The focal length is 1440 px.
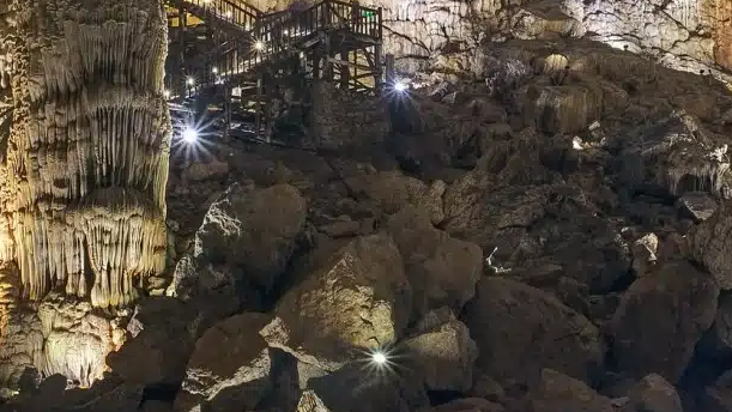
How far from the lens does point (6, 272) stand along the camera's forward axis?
1682cm

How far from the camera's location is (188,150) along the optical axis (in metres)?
19.3

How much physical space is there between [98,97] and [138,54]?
717 mm

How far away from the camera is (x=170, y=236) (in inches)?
688

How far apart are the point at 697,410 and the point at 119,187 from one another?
6.97 m

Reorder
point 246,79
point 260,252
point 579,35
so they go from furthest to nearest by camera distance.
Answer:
point 579,35 → point 246,79 → point 260,252

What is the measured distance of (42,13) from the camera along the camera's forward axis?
666 inches

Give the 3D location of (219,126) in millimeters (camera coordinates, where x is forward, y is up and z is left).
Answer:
(19930, 1098, 1988)

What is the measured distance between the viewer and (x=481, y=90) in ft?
76.2

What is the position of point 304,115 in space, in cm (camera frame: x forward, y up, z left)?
(2066, 129, 86)

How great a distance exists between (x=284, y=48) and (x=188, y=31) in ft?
4.64

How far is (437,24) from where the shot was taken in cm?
2417

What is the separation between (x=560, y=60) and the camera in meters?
23.1

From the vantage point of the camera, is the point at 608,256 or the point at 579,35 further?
the point at 579,35

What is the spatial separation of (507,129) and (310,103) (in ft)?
9.85

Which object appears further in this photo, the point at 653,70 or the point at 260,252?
the point at 653,70

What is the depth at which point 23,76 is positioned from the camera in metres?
17.1

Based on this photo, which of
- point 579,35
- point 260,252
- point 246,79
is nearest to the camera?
point 260,252

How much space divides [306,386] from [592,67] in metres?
10.5

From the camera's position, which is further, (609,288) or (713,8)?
(713,8)

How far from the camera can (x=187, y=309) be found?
52.8 feet

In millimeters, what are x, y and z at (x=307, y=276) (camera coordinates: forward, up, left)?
(15511, -735, 613)

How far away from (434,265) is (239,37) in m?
6.86
